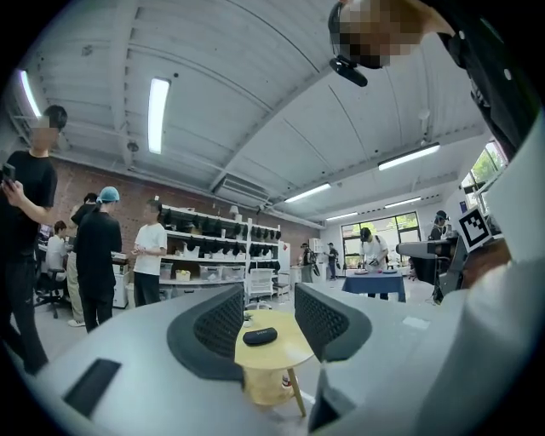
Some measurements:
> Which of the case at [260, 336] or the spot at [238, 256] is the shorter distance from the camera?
The case at [260, 336]
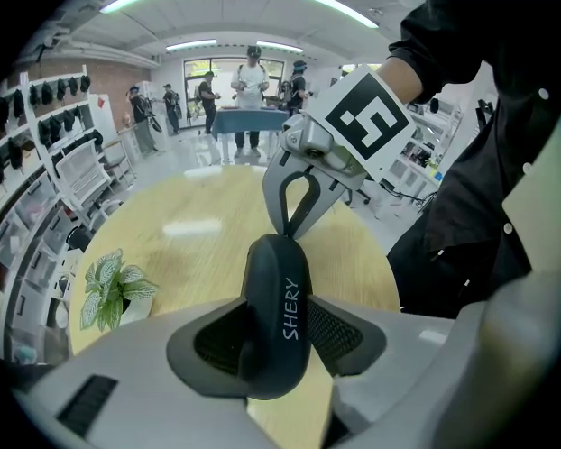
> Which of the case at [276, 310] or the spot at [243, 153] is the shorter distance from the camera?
The case at [276, 310]
